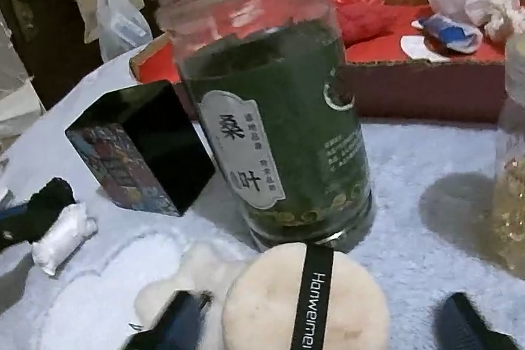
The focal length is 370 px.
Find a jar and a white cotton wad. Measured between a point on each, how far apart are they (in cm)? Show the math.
Jar: pixel (246, 12), depth ≈ 9.0 cm
White cotton wad: pixel (72, 229), depth ≈ 19.2 cm
Offset across the image ≈ 14.9 cm
Depth offset = 19.2 - 9.0 = 10.2 cm
Total distance = √(offset across the image² + depth offset²) = √(14.9² + 10.2²) = 18.1 cm
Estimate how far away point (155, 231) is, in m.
0.192
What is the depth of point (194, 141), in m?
0.201
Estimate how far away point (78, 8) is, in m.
0.997
